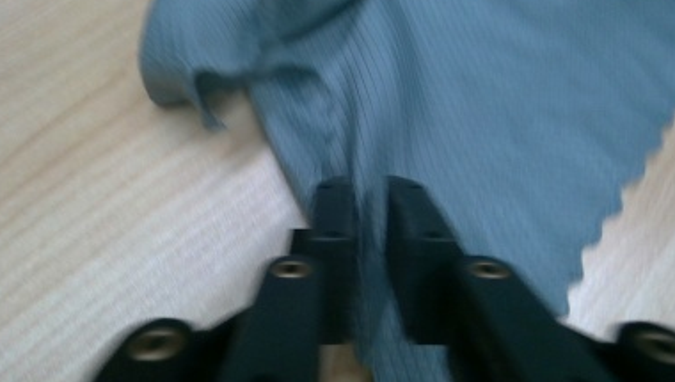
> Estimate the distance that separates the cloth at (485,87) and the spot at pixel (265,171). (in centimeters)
Close to 7.7 cm.
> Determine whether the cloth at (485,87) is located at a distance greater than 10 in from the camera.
no
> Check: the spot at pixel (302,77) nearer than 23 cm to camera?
yes
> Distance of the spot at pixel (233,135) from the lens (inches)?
The depth is 5.2 in.
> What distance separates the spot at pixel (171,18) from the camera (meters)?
Looks like 0.107 m.
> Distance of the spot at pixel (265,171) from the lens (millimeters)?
Roughly 124 mm from the viewpoint.
